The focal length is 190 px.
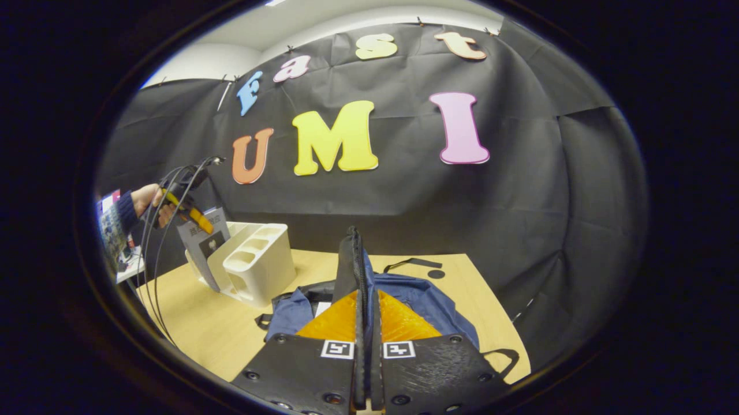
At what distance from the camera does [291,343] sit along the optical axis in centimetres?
6.3

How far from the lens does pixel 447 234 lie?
0.640 metres

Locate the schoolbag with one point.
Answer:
(354,259)

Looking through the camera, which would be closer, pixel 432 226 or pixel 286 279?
pixel 286 279

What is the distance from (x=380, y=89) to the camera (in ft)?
1.766

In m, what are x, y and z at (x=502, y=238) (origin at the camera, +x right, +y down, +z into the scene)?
(0.499, 0.055, 0.562)

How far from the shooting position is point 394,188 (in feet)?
2.017

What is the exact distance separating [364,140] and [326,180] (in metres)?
0.219

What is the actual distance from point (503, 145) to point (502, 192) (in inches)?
7.16

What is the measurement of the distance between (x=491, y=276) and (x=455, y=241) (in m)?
0.248

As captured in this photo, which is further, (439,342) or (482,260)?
(482,260)

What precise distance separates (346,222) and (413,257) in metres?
0.293

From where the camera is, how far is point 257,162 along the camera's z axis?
2.545 feet

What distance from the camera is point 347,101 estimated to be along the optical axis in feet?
1.923

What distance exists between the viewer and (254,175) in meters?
0.797

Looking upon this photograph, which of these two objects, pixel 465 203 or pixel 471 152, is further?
pixel 465 203

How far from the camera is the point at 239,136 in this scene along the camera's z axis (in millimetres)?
784

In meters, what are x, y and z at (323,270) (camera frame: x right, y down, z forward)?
(-0.148, 0.179, 0.640)
